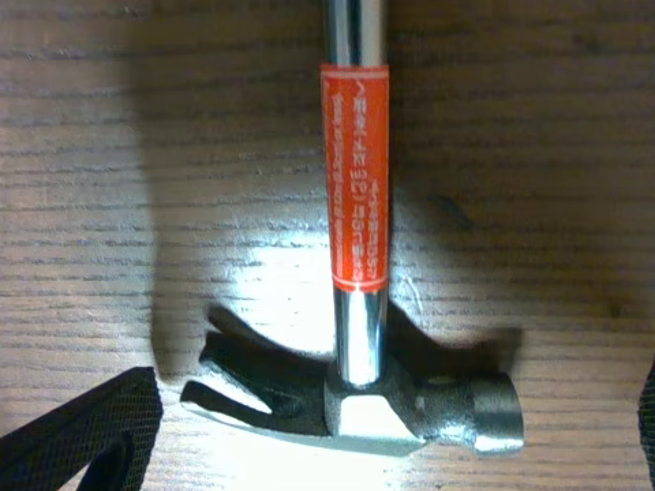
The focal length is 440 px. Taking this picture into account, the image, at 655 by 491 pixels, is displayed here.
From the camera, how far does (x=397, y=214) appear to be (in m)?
0.081

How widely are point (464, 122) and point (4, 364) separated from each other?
116 mm

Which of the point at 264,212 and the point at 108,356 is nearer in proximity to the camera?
the point at 264,212

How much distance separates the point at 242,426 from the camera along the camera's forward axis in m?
0.093

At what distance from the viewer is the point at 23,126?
82 mm

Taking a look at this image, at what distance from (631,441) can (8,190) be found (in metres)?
0.145

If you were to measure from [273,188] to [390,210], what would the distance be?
2.2cm

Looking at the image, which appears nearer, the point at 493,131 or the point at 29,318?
the point at 493,131

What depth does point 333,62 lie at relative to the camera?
6.4 cm

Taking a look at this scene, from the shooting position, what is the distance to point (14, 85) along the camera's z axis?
78 millimetres

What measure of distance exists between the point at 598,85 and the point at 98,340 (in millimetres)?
111

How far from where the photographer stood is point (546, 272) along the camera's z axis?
8.3 centimetres

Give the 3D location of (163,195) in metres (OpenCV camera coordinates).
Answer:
(-0.030, -0.009, 0.085)

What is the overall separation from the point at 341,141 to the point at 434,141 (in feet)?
0.058

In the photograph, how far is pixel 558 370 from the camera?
0.306 feet

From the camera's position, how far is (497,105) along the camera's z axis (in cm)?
7.1

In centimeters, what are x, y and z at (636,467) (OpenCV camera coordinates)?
(7.7, 5.5, 10.4)

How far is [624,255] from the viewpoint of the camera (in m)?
0.080

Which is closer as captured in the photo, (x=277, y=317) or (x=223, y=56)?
(x=223, y=56)

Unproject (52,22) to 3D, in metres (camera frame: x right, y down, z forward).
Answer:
(-0.044, -0.036, 0.073)

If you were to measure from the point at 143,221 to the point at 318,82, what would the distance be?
43 mm
